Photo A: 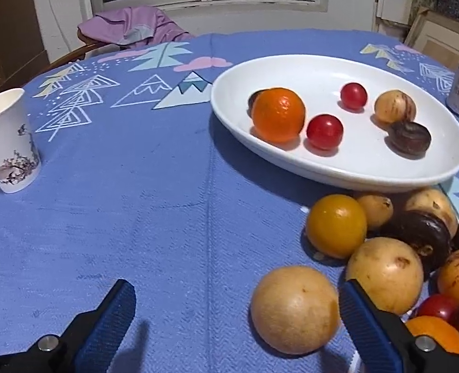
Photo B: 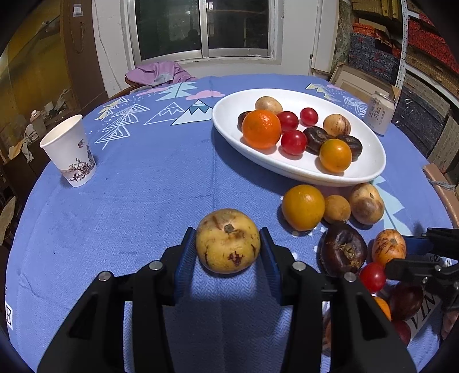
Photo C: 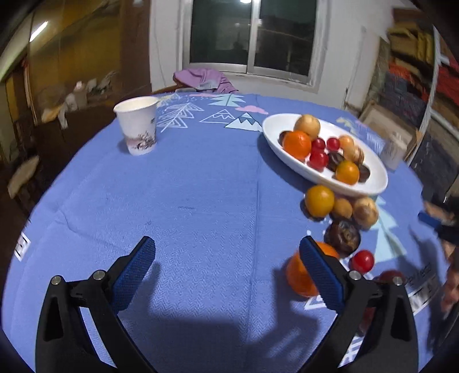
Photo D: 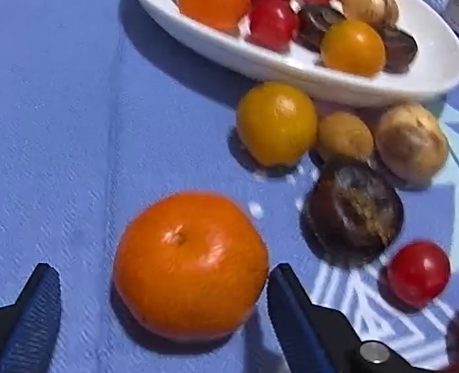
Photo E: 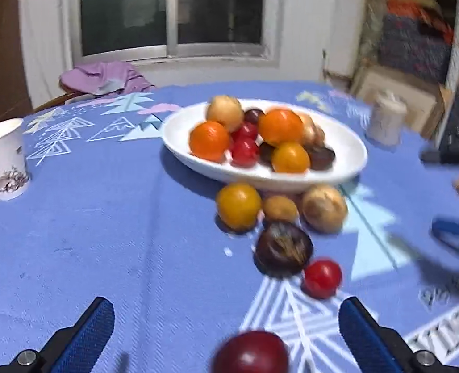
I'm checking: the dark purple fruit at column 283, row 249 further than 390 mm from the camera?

No

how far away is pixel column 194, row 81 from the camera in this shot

Approx. 1416 mm

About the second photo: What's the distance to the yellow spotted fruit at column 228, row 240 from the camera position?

Approx. 101 mm

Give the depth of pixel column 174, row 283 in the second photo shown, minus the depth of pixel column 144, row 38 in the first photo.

-873 mm

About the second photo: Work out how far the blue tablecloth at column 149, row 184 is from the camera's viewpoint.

Approx. 184 mm

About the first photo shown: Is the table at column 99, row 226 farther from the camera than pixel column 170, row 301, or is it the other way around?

The table at column 99, row 226

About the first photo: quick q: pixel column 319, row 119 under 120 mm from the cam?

No

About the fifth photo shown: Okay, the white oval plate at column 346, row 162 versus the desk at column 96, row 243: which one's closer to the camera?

The desk

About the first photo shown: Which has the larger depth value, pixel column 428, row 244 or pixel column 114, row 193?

Pixel column 114, row 193

